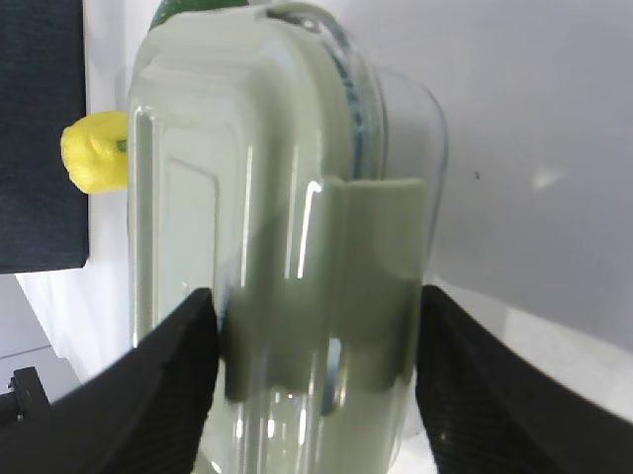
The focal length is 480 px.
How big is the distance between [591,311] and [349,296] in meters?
0.056

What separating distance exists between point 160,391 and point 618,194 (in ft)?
0.316

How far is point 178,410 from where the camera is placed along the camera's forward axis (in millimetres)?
86

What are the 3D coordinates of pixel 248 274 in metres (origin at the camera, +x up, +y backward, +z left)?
(-0.012, -0.104, 0.015)

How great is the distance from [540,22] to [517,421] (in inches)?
3.44

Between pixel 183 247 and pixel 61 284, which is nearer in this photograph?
pixel 183 247

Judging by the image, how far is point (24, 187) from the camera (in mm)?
371

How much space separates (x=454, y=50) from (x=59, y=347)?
59.2cm

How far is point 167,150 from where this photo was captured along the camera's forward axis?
13.2cm

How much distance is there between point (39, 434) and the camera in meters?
0.063

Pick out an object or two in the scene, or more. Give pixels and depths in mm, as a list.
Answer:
- box (257, 197): 99 mm

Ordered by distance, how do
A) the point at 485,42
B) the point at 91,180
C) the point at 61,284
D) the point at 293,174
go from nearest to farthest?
the point at 293,174, the point at 485,42, the point at 91,180, the point at 61,284

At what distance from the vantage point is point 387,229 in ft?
0.313

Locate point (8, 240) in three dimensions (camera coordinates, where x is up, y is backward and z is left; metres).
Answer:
(-0.016, -0.380, 0.241)

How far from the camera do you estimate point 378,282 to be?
9.8cm

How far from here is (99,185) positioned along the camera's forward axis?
279 millimetres

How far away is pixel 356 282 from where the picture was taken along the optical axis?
0.095m

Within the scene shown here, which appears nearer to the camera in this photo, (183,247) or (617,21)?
(617,21)
